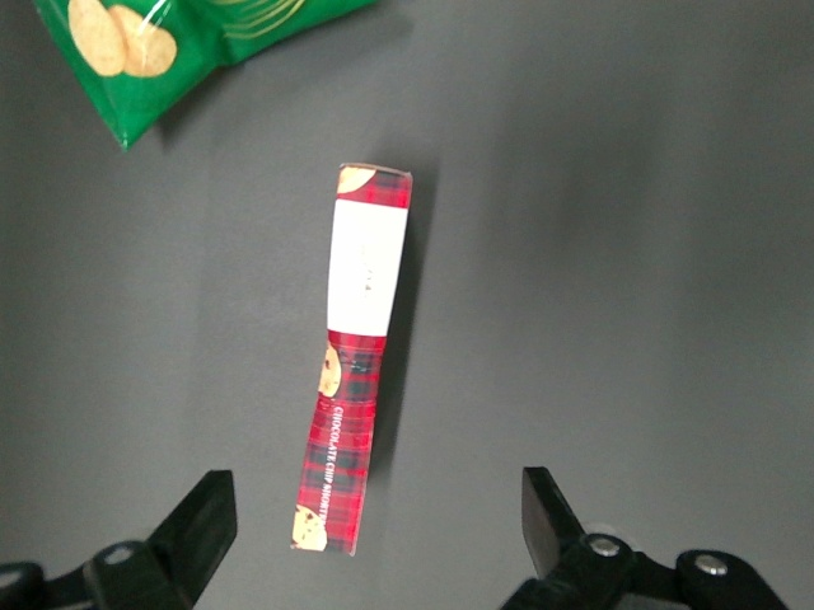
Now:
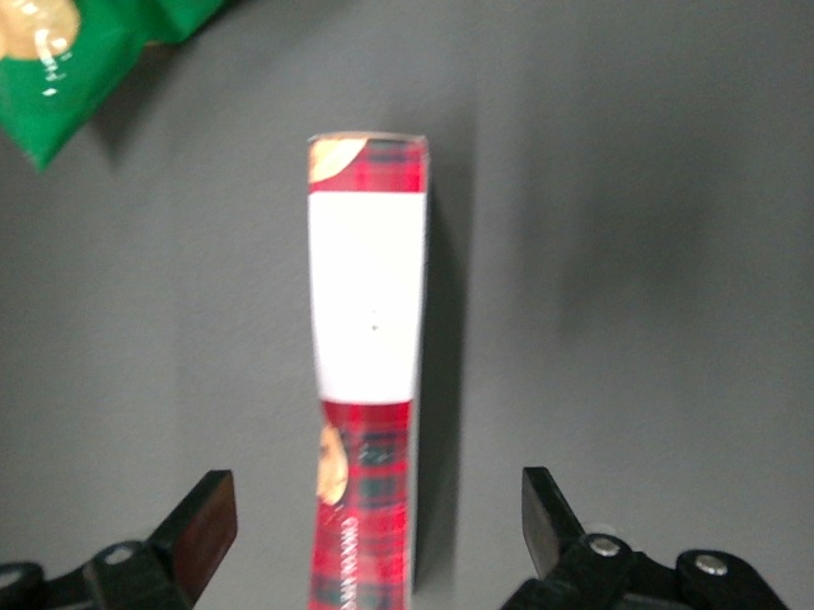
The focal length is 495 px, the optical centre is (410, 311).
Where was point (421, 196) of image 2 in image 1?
[406, 210]
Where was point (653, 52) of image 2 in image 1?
[561, 126]
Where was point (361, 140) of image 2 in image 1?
[372, 170]
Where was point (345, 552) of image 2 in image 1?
[333, 428]
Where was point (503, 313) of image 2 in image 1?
[445, 289]
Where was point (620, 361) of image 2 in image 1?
[519, 330]
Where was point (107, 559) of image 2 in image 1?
on the gripper
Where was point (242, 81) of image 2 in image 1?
[275, 100]
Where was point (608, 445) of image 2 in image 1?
[506, 386]
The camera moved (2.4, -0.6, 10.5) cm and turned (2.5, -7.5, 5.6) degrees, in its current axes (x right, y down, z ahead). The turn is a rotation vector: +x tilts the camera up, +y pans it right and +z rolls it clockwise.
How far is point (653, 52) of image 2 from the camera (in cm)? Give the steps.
Same point in image 1: (561, 126)
Lens distortion: small
Without the rotation = (561, 126) rotated by (-2.5, 7.5, -5.6) degrees = (613, 125)
Disparity in y = 125 - 52 = 73 px
Pixels from centre = 125 - 311 = -186 px
Depth = (focal length · move down - pixels from centre · move ahead) / disparity = (495 · (-0.6) - (-186) · 10.5) / 73 = (-297 - (-1953)) / 73 = 1656 / 73 = 22.7 cm
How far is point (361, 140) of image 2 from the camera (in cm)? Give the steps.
Same point in image 1: (372, 170)
Lens distortion: small
Without the rotation = (372, 170) rotated by (-2.5, 7.5, -5.6) degrees = (425, 195)
Disparity in x = 425 - 361 = 64 px
Pixels from centre = 425 - 410 = 15 px
Depth = (focal length · move right - pixels from centre · move ahead) / disparity = (495 · 2.4 - 15 · 10.5) / 64 = (1188 - 157.5) / 64 = 1030.5 / 64 = 16.1 cm
